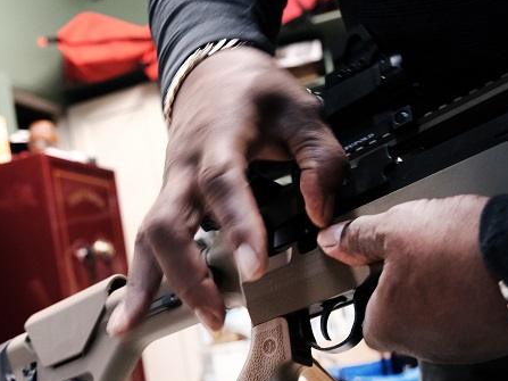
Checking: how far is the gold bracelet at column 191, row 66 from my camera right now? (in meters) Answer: About 0.631 m
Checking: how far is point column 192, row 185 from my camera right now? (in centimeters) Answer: About 56.0 cm
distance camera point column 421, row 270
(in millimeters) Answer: About 481 mm
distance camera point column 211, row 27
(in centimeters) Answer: About 64.3 cm
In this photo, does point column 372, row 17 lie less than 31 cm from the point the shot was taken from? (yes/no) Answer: No
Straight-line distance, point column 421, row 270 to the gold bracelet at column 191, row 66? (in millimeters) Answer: About 254 mm
